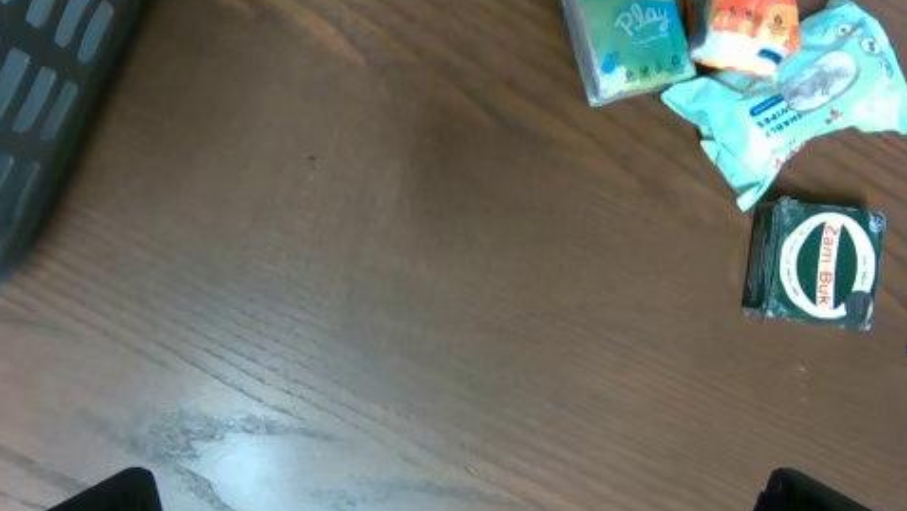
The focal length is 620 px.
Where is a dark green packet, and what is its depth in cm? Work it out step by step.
Position in the image: (814, 247)
Opposite edges: (751, 254), (876, 271)
Span in pixels = √((876 - 751)² + (271 - 254)²) = 126 px
Physical span ≈ 6.5 cm
Distance from the camera = focal length · physical span / span in pixels = 620 · 6.5 / 126 = 32.0 cm
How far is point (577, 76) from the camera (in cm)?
32.7
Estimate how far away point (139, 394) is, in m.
0.306
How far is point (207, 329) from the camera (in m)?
0.308
